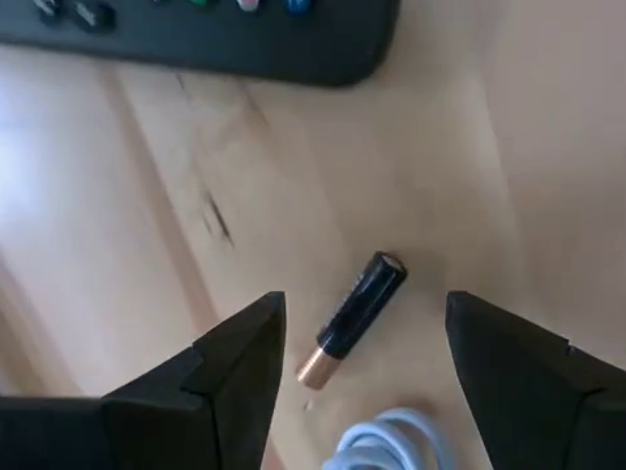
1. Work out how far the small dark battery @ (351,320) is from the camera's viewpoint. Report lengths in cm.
The small dark battery @ (351,320) sits about 11.4 centimetres away.
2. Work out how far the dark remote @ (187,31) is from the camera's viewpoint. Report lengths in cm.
The dark remote @ (187,31) sits about 9.8 centimetres away.
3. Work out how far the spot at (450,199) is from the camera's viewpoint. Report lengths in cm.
The spot at (450,199) sits about 10.5 centimetres away.
